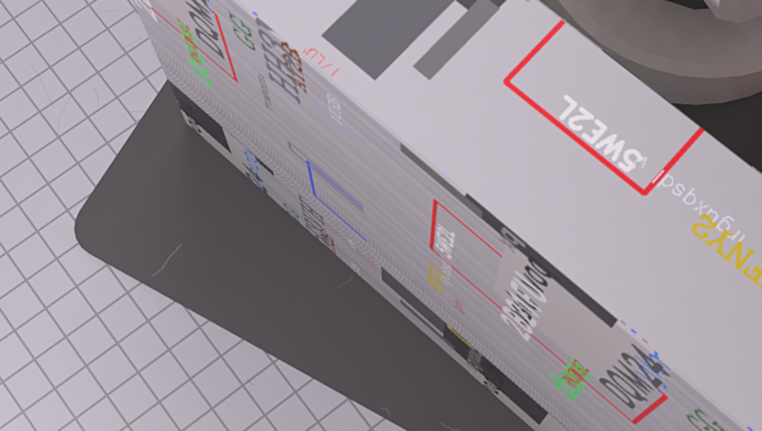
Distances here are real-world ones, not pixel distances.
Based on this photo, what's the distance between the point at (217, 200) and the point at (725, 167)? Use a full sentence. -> The point at (725, 167) lies at a distance from the point at (217, 200) of about 0.254 meters.
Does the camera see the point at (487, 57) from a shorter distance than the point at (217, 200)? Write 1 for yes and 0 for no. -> 1
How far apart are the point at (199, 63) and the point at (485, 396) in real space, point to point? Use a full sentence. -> Going straight from the point at (199, 63) to the point at (485, 396) covers 0.175 meters.
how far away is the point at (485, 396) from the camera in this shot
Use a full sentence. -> The distance between the lens and the point at (485, 396) is 0.479 meters.
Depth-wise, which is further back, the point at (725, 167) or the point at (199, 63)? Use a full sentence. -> Between the point at (199, 63) and the point at (725, 167), the one that lies farther from the camera is the point at (199, 63).
